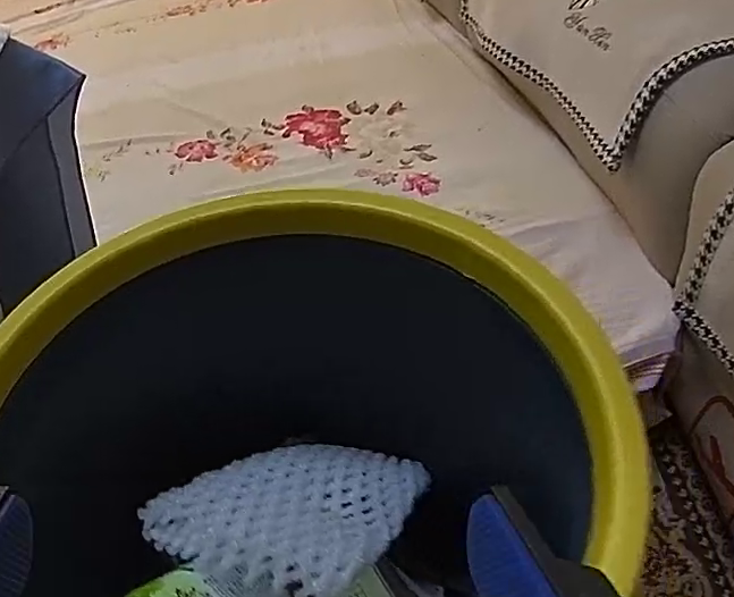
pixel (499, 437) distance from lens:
265 millimetres
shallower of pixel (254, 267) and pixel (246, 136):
pixel (254, 267)
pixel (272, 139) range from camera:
1160 millimetres
